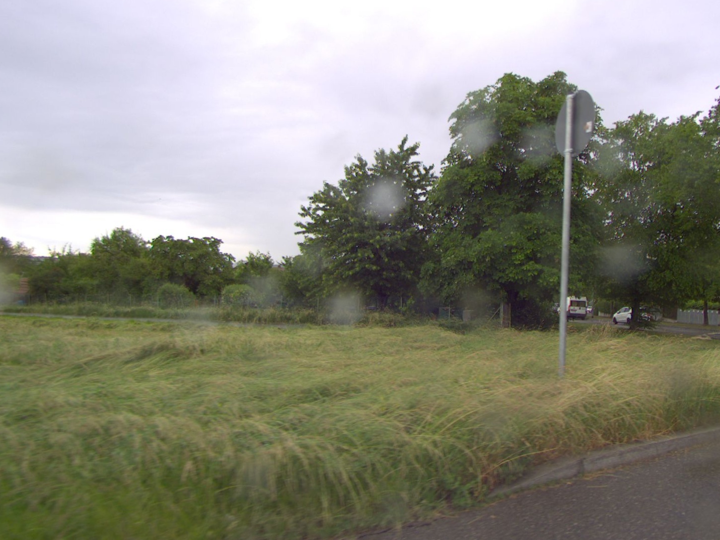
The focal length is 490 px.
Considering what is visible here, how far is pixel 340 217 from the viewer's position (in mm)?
24975

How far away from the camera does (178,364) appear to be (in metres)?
7.91

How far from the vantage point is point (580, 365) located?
5.30 m

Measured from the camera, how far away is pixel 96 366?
7.99 m

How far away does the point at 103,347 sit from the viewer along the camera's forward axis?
8.74 metres

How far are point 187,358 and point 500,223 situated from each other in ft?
46.1

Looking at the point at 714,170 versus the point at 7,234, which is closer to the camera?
the point at 714,170

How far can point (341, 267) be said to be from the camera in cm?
2259

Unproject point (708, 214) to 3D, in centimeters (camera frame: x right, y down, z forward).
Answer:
(1521, -231, 2048)

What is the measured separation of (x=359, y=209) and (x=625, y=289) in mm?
14209

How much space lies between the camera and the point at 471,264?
1865 centimetres

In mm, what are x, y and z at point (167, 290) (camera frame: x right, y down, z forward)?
(-15680, 1664, 41426)

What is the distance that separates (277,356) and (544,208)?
48.6 feet

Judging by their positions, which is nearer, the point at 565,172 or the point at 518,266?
the point at 565,172

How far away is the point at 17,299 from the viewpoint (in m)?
40.3

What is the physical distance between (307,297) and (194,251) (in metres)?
22.3

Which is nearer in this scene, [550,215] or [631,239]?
[550,215]

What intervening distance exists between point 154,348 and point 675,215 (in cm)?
2008

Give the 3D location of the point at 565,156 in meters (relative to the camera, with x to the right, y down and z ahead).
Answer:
(1.95, -1.03, 4.55)

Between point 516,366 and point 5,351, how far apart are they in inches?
331

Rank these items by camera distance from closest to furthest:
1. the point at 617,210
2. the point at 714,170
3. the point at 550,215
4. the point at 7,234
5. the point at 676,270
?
the point at 714,170
the point at 550,215
the point at 676,270
the point at 617,210
the point at 7,234

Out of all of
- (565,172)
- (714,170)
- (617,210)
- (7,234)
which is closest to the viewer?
(565,172)

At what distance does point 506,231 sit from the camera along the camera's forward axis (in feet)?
60.6
